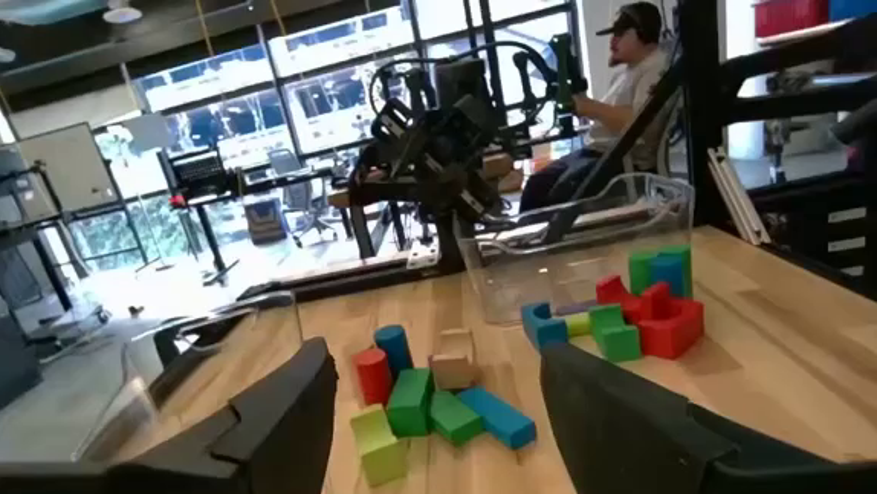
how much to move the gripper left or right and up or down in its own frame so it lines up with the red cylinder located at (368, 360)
0.03 m to the left; 0.16 m down
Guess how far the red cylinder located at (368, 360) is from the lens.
0.43 m
